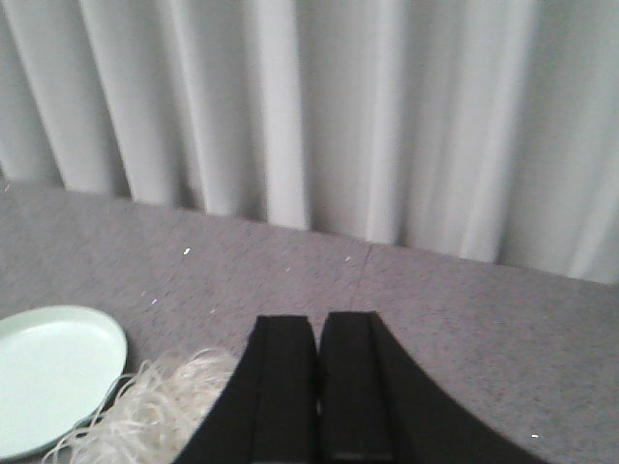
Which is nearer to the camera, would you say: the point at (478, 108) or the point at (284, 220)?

the point at (478, 108)

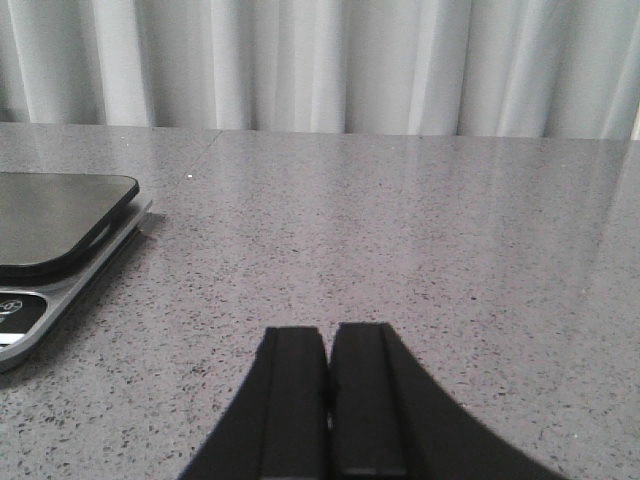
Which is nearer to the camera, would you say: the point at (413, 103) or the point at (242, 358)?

the point at (242, 358)

